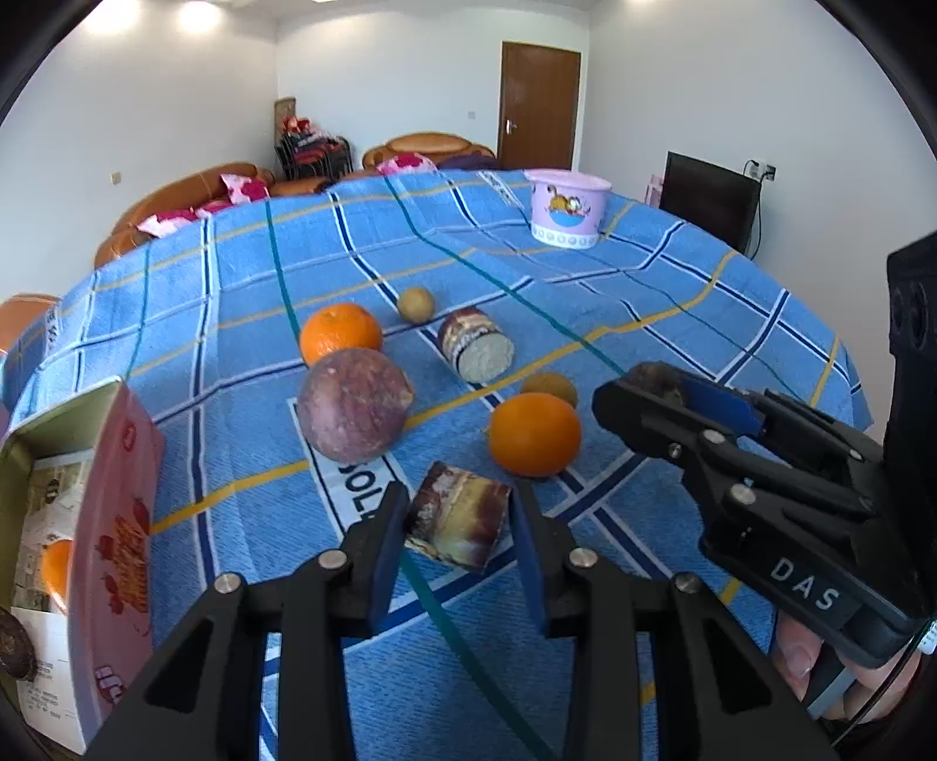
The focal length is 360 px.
the large purple round fruit or the pink Garfield bucket in front = The large purple round fruit.
the orange near (534, 432) z-depth = 13.3 cm.
